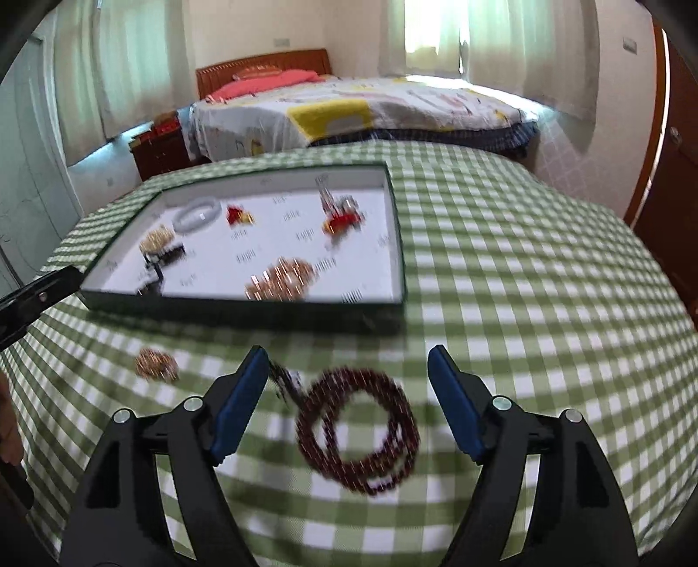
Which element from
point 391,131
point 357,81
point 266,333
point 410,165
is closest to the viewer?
point 266,333

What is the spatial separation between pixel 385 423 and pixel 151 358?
169 mm

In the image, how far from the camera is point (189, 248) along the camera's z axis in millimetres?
255

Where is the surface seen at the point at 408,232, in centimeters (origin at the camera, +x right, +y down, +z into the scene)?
(5.7, -4.8, 25.2)

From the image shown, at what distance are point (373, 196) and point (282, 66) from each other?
106.13 inches

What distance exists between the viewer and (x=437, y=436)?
0.401 ft

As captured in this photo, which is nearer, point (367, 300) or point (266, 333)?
point (367, 300)

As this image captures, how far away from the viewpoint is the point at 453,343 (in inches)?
6.45

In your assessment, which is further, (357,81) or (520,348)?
(357,81)

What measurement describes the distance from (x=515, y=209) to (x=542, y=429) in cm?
30.4

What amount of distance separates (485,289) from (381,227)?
0.114 meters

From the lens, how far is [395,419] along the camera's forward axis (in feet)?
0.422

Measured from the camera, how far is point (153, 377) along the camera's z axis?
0.149 metres

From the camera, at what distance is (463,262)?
0.219 meters

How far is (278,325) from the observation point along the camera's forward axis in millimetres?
172

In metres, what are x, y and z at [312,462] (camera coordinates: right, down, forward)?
(-0.019, 0.094, 0.116)

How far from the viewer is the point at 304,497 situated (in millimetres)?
102

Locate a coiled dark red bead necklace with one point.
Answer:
(358, 428)
